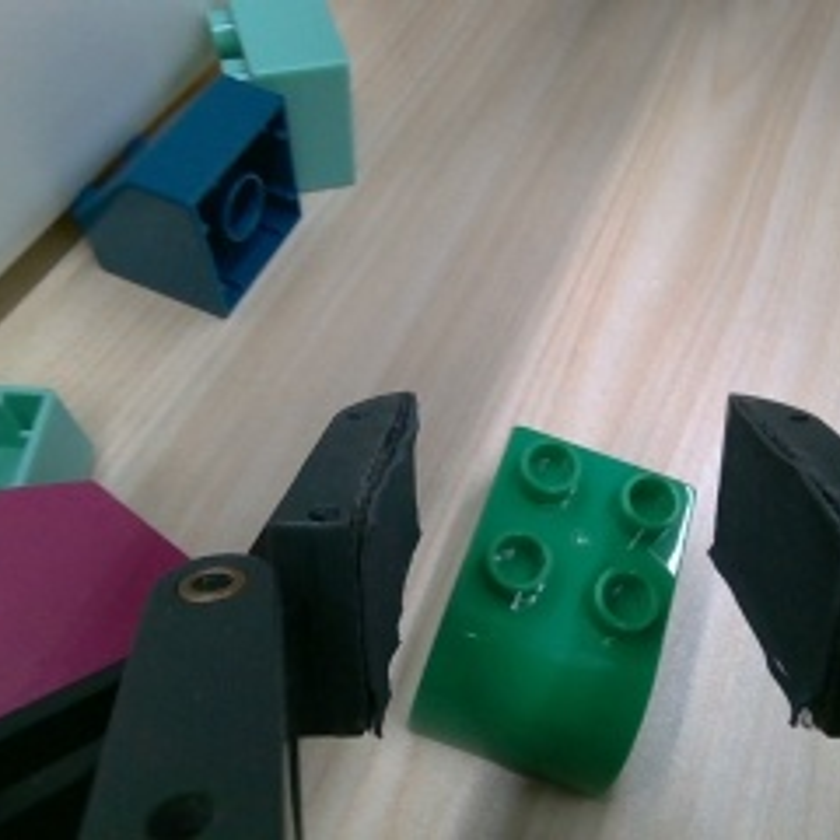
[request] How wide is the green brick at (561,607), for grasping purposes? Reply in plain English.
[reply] Roughly 3 cm.
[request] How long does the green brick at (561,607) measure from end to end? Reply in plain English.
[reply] About 5 cm, I think.
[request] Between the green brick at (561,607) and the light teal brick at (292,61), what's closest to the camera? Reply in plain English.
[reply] The green brick, I think.
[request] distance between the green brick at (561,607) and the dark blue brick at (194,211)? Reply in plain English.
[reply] Estimated: 9 cm.
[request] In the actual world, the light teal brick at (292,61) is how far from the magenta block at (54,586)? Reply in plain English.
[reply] 10 cm
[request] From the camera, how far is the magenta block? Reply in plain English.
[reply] Somewhere near 9 cm.
